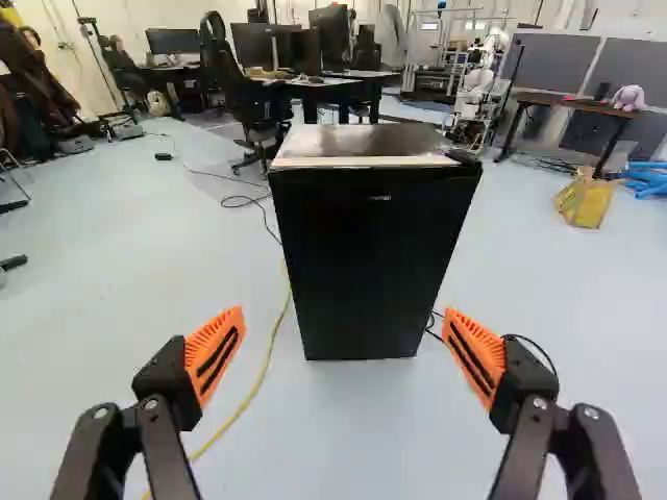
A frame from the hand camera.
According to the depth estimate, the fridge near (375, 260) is sixty-eight centimetres from the camera.
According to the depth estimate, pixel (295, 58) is two hundred forty centimetres from the camera.
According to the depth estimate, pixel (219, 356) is fifteen centimetres from the camera.
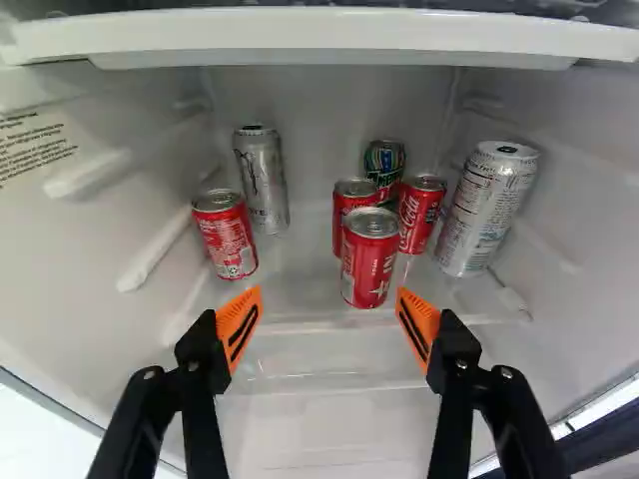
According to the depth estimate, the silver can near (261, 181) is thirty-three centimetres from the camera.
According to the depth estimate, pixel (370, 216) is twenty-four centimetres from the camera.
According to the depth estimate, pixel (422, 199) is thirty centimetres from the camera.
